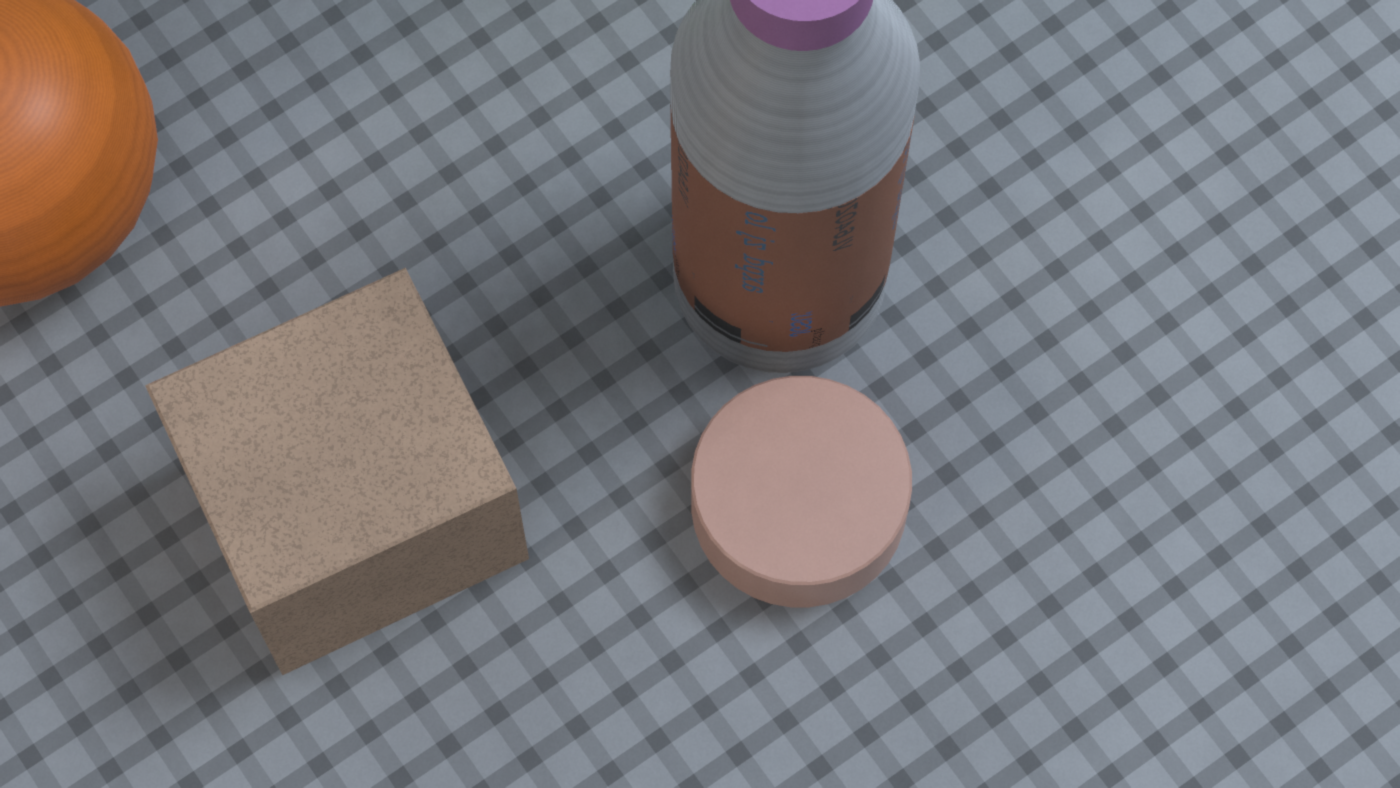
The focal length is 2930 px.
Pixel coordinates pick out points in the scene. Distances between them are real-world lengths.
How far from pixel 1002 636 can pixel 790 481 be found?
64 mm

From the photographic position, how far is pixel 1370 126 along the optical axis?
2.468ft

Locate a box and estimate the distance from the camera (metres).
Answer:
(343, 470), 0.660 metres

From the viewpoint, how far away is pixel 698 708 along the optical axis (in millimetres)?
699

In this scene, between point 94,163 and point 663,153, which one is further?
point 663,153

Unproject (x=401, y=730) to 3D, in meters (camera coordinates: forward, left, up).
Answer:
(0.697, 0.071, -0.080)

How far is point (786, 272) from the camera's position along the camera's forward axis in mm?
667

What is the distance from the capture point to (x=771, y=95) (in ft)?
1.979

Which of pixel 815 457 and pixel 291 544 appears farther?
pixel 815 457

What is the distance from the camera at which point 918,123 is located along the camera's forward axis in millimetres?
752

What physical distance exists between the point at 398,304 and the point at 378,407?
0.025 meters

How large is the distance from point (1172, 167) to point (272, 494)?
9.77 inches

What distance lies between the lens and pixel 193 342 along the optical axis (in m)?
0.731

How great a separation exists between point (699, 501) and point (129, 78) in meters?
0.169

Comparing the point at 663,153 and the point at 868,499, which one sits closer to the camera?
the point at 868,499

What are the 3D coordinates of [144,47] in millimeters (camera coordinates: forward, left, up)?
(759, 144, 90)

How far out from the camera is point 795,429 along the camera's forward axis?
70.2cm

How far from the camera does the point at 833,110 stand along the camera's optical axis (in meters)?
0.607
